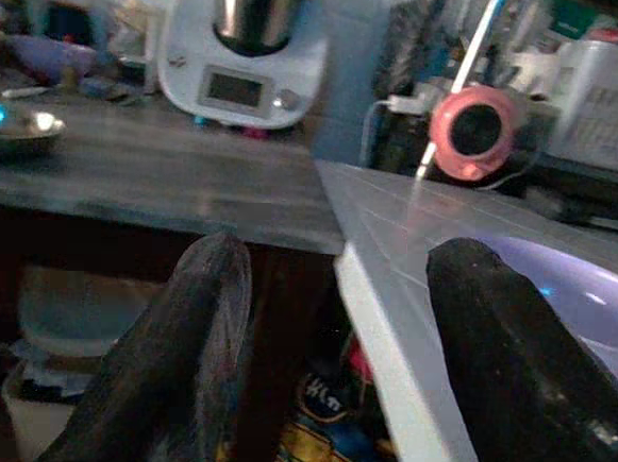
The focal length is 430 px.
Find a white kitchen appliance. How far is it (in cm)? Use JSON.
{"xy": [245, 56], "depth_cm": 72.8}
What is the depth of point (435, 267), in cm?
9.7
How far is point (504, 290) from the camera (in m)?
0.072
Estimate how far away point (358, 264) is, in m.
0.358
